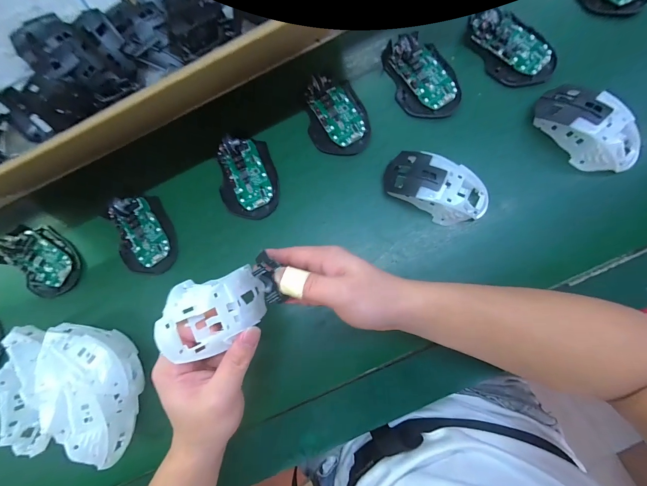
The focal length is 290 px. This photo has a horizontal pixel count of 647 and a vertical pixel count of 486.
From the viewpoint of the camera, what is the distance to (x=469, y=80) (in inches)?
14.00

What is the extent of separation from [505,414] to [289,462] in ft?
0.84

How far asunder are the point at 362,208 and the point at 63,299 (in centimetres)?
40.9

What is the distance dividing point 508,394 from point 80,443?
18.98 inches

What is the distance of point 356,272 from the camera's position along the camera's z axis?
0.24 m

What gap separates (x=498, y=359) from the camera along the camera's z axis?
254 millimetres

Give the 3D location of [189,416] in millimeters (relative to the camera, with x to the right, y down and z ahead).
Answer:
(-110, 143, 236)

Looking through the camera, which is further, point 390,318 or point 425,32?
point 425,32

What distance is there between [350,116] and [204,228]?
0.23 meters

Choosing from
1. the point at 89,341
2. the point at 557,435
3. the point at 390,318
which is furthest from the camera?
the point at 557,435

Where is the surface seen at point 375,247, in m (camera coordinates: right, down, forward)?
(0.061, 0.005, 0.340)

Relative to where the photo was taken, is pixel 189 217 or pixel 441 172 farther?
pixel 189 217

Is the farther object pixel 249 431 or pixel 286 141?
pixel 286 141

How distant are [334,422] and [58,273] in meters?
0.39

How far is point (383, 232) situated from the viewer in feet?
1.11

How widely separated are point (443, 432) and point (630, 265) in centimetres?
26.3

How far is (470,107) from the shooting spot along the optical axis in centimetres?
35.1

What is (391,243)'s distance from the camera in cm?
33.7

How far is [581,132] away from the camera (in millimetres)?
305

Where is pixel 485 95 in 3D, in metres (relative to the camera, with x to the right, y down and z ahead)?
(0.197, -0.180, 0.351)

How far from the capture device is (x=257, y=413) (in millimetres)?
317

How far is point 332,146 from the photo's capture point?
0.36 metres

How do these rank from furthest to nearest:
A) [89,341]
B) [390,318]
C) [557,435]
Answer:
[557,435]
[89,341]
[390,318]
